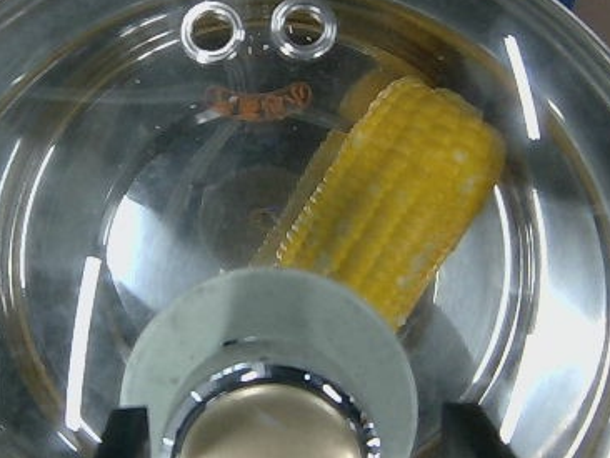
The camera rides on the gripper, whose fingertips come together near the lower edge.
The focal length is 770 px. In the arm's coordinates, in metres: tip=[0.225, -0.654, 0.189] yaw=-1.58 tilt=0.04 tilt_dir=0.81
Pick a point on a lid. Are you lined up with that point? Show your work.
Lid: pixel (309, 85)
Where the gripper would land: (295, 449)
Offset right in the image ≈ 0.008 m
Offset up in the image ≈ 0.078 m
Image right, in the arm's axes = (cos(yaw), sin(yaw)) = (cos(-1.58), sin(-1.58)) = (-0.009, -1.000)
Image up, in the arm's axes = (-sin(yaw), cos(yaw)) = (1.000, -0.009)
Move = offset right × image right + offset up × image up = 0.008 × (-0.009, -1.000) + 0.078 × (1.000, -0.009) = (0.078, -0.009) m
New position = tip + move = (0.225, -0.654) + (0.078, -0.009) = (0.303, -0.663) m
Distance to move = √(0.078² + (-0.009)²) = 0.079 m
Lined up (within 0.02 m)? 0.079 ≥ 0.02, so no
